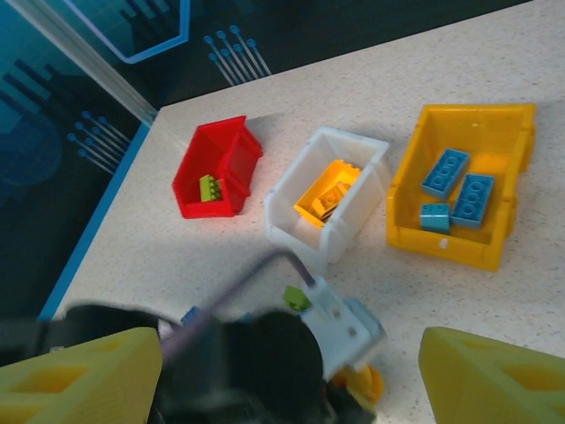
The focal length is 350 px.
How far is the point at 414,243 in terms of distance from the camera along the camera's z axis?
0.40 meters

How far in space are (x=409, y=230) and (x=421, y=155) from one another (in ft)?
0.34

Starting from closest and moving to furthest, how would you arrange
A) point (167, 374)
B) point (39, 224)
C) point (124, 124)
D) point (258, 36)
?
point (167, 374) → point (258, 36) → point (39, 224) → point (124, 124)

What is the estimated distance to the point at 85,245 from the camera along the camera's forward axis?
2.692 feet

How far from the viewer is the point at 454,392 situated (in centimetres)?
7.6

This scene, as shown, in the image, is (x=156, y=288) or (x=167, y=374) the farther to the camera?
(x=156, y=288)

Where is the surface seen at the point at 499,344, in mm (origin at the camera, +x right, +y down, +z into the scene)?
(48, 29, 77)

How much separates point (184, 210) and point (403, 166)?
1.277 feet

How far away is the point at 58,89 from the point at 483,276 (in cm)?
95.7

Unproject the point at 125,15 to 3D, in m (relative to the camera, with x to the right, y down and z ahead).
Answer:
(-0.349, -0.442, 0.755)

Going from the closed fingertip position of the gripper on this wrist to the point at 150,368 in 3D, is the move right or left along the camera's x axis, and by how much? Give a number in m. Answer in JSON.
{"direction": "left", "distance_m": 0.035}

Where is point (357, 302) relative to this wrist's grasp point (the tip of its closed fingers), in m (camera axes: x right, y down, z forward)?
(0.056, 0.033, 0.176)

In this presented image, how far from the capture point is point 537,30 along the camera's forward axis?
1.663 ft

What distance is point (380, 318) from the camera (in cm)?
40.8

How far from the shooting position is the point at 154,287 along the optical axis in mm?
620

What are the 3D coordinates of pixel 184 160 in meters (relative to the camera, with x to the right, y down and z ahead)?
(-0.185, -0.102, 0.639)

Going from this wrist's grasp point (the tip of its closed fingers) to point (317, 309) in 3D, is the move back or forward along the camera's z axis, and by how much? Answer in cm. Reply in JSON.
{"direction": "forward", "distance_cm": 18.5}

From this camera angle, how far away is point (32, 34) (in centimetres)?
77.9

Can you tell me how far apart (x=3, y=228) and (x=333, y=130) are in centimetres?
71.7

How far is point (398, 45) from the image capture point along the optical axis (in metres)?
0.64

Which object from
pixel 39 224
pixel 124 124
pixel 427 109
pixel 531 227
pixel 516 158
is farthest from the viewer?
pixel 124 124

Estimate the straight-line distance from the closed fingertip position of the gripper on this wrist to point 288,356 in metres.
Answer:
0.10

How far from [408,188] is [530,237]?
0.14 meters

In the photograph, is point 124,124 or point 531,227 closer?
point 531,227

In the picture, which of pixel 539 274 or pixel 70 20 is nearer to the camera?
pixel 539 274

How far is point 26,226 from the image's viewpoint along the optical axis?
0.76 m

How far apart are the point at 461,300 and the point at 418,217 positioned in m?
0.12
